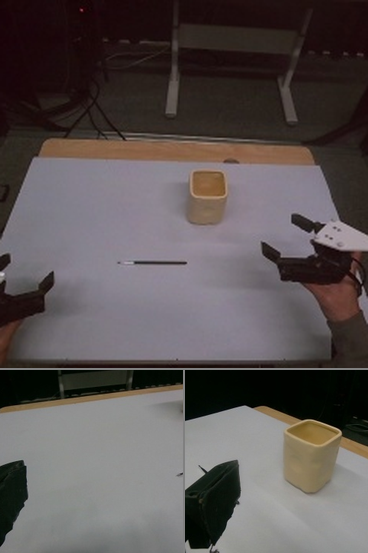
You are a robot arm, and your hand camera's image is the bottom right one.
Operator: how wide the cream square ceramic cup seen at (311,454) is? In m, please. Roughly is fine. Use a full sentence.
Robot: The cream square ceramic cup seen at (311,454) measures 0.10 m across.
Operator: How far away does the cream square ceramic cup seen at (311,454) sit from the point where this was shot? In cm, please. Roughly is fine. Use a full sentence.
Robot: The distance from the camera to the cream square ceramic cup seen at (311,454) is 26 cm.
